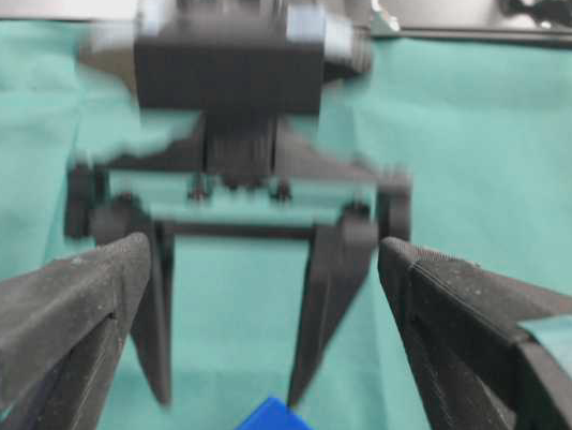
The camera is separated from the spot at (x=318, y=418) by 416 millimeters.
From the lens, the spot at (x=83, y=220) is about 271 millimeters away.
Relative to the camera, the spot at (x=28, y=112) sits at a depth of 560 millimeters.
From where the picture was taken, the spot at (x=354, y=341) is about 451 millimeters away.
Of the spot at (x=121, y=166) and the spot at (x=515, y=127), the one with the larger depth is the spot at (x=515, y=127).
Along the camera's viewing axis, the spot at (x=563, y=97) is 614 millimeters out.
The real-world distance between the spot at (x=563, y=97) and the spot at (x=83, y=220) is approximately 486 millimeters.
